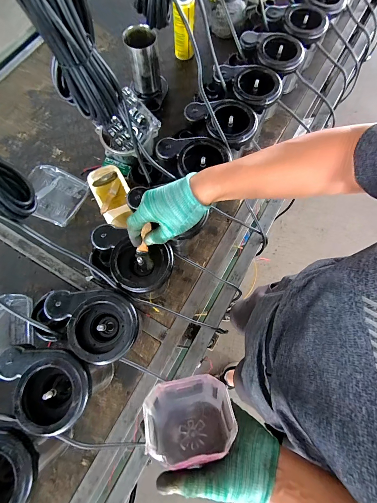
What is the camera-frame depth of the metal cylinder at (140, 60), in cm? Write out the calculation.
Opposite edges: (137, 24), (149, 96)
Real size parallel to the image plane ≈ 21.8 cm
Apparent size = √((149 - 137)² + (96 - 24)²) = 73 px
Focal length ≈ 240 px
Distance = focal length × real size / apparent size = 240 × 21.8 / 73 = 71.7 cm
